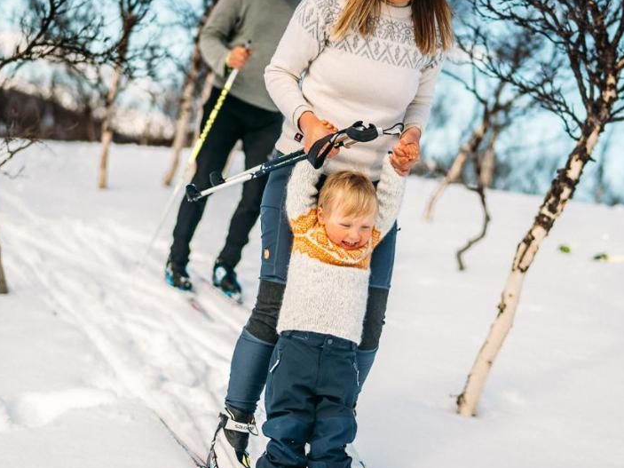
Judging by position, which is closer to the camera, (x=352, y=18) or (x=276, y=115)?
(x=352, y=18)

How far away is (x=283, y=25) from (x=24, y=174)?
307 inches

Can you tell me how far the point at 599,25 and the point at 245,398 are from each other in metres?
2.93

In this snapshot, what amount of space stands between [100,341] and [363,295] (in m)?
2.29

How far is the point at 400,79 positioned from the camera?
2724 mm

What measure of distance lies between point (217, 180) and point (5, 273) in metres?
2.90

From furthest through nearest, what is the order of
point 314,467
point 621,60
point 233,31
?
point 233,31
point 621,60
point 314,467

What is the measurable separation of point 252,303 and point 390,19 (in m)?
3.60

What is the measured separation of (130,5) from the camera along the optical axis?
10907mm

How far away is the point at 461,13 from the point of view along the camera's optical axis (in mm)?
12116

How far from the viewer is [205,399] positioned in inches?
144

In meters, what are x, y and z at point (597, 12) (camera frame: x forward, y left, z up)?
(3.86, -1.67, 1.29)

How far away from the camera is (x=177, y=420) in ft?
10.9

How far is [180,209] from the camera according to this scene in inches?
214

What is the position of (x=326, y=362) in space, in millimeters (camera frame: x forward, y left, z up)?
(2518, -55, -484)

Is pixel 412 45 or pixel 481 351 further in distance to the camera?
pixel 481 351

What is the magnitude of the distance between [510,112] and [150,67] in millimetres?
11093

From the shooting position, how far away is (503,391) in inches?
183

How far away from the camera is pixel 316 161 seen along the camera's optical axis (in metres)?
2.44

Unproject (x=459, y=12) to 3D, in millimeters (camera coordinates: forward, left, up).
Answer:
(11901, -2628, 3929)

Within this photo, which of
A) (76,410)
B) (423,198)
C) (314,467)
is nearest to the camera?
(314,467)

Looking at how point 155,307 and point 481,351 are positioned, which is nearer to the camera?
point 481,351

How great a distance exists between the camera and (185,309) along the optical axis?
5233 millimetres
